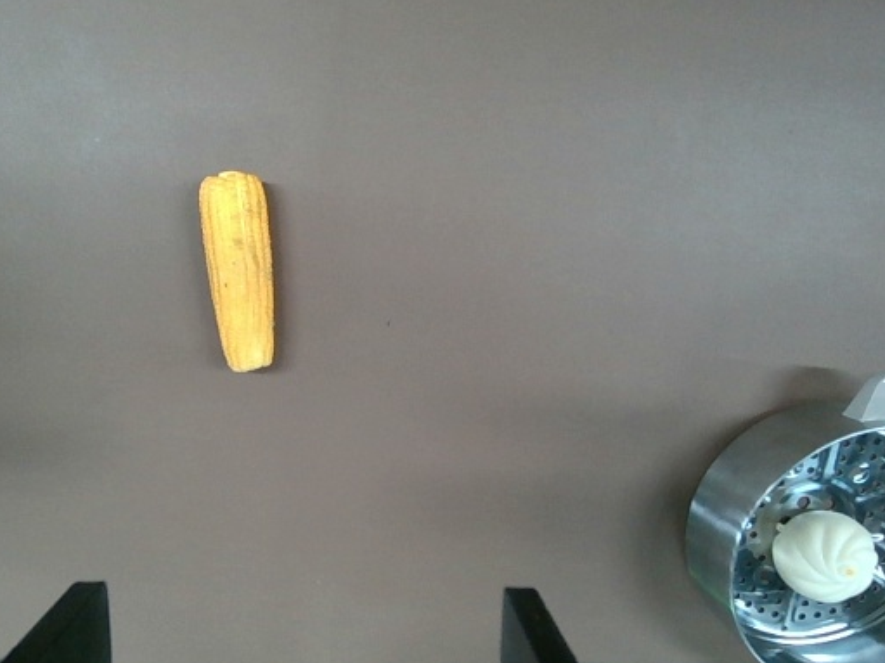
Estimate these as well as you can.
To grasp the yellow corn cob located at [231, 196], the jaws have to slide left.
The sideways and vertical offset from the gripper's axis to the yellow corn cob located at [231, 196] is 80 mm left and 142 mm up.
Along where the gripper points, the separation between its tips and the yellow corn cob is 360 mm.
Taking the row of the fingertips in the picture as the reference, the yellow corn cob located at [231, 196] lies above it.
